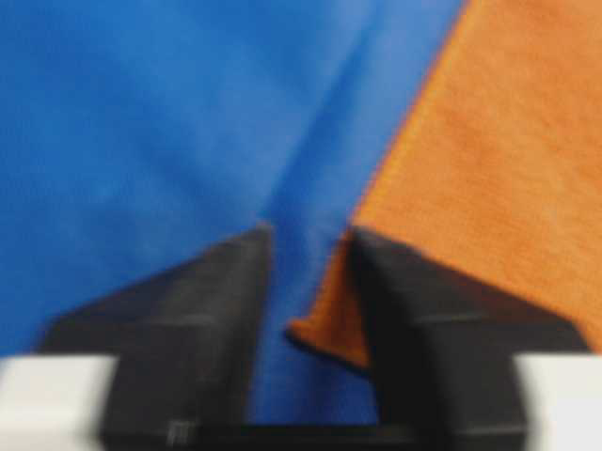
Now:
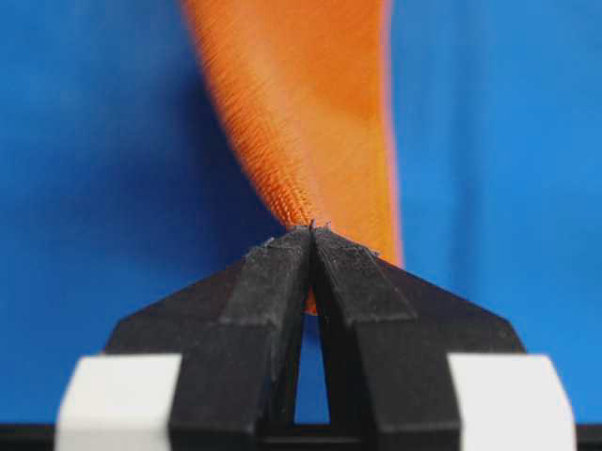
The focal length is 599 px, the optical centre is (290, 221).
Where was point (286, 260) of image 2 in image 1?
on the gripper
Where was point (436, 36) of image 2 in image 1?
out of view
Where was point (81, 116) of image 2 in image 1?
out of view
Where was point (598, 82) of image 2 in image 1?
out of view
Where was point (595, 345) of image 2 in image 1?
out of view
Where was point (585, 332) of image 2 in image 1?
out of view
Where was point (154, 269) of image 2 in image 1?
out of view
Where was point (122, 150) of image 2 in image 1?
out of view
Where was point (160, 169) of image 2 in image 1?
out of view
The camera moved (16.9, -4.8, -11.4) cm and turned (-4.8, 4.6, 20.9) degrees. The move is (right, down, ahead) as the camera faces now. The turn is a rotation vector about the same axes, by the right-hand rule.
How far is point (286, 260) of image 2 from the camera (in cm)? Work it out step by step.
In image 1: it moves with the camera, so can't triangulate
Depth by eye: about 11.3 cm
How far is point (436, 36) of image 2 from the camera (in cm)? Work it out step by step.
In image 1: out of view, so can't triangulate
Depth by eye: about 33.2 cm
